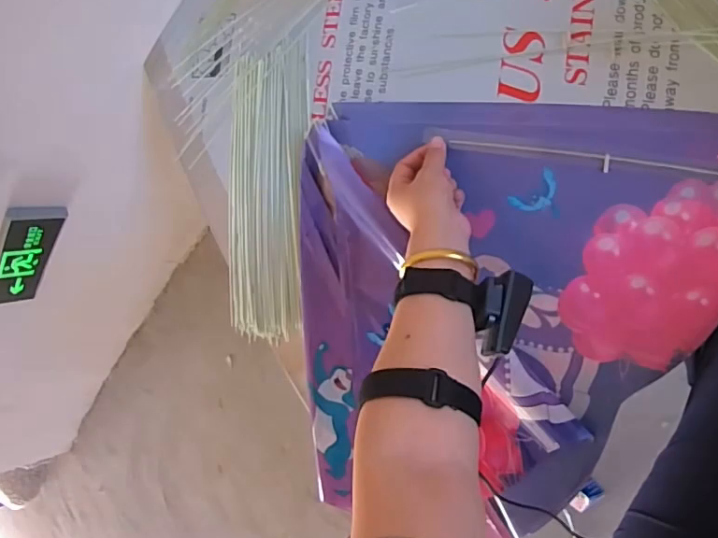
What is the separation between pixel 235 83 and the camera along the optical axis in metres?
0.77

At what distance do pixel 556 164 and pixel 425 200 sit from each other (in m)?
0.13

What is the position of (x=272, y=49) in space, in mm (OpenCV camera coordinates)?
(-124, -279, 712)

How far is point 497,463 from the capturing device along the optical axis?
577mm

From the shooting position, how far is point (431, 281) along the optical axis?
1.486 feet

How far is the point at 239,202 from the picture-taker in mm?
770

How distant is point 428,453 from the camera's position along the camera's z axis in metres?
0.36

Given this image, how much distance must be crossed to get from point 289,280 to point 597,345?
0.39 metres

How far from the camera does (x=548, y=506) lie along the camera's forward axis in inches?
22.11

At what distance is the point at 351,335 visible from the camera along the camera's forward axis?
66.3 cm

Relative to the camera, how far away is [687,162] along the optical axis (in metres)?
0.44

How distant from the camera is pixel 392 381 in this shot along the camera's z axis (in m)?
0.40

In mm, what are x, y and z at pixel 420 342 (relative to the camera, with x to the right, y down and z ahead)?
(44, 54, 423)

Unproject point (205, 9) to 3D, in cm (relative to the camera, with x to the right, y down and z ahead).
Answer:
(-26.2, -39.2, 82.2)

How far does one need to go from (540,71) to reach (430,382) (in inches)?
12.60
